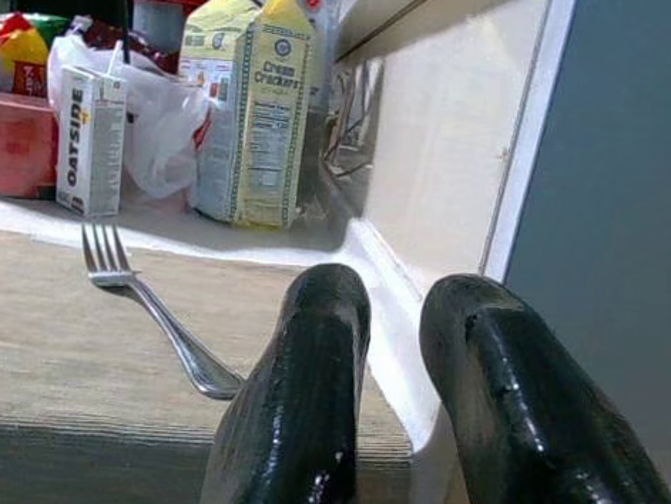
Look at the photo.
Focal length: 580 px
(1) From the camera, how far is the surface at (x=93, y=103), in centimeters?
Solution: roughly 46.3 cm
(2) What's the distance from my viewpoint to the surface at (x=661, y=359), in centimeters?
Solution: roughly 21.2 cm
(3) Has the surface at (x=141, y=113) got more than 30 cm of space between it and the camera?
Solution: yes
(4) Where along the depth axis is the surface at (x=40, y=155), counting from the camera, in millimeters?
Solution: roughly 500 mm
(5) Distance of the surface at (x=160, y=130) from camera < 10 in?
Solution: no
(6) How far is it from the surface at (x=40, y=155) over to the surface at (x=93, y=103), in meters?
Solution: roughly 0.081 m
